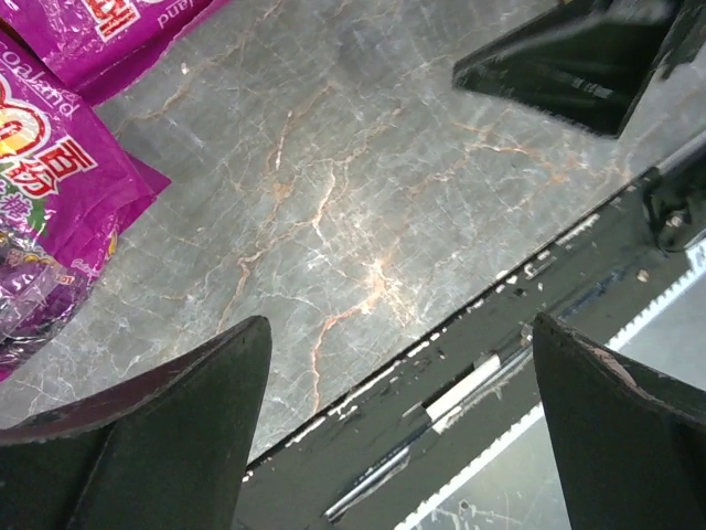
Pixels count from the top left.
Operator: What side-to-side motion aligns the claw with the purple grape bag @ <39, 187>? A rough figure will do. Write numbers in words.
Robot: fifteen centimetres to the left
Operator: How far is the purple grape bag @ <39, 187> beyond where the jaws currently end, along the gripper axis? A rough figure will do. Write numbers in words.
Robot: seven centimetres
